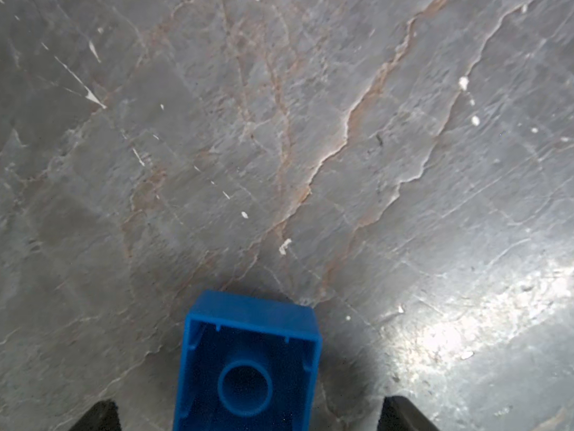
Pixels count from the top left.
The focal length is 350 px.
[request] How far is the blue brick at [246, 382] from my fingertips?
[reply] Around 1.3 cm, I'd say.
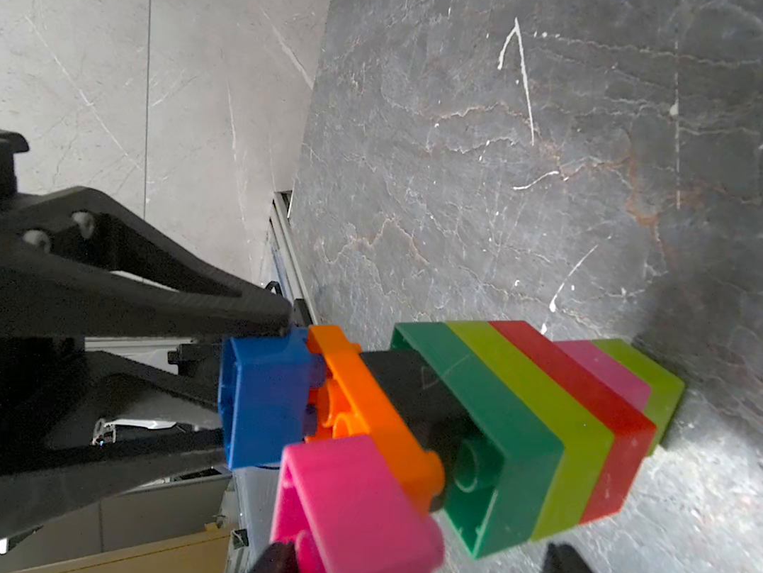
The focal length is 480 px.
[request] How far is the blue brick at [264, 395] from my fingertips?
[reply] Around 6.2 cm, I'd say.
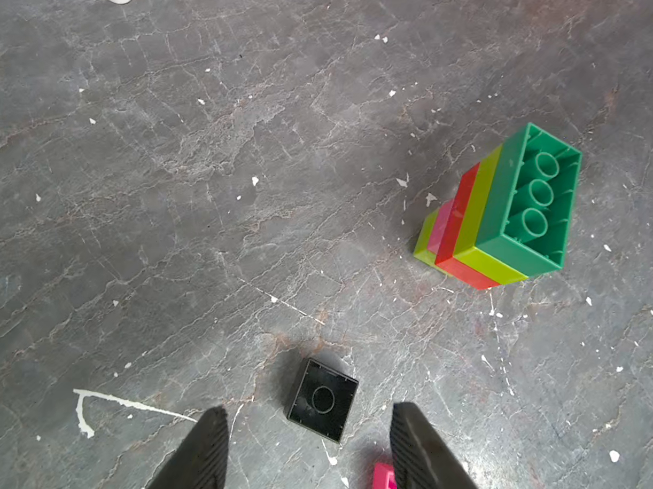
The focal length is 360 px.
[request] How far is the loose black lego brick at [321, 401] from my fingertips?
[reply] Around 11.0 cm, I'd say.
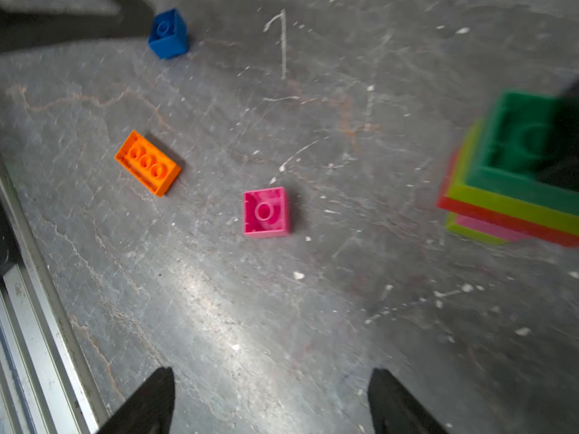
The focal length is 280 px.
[request] How far is the metal rail from my fingertips?
[reply] Around 29.8 cm, I'd say.
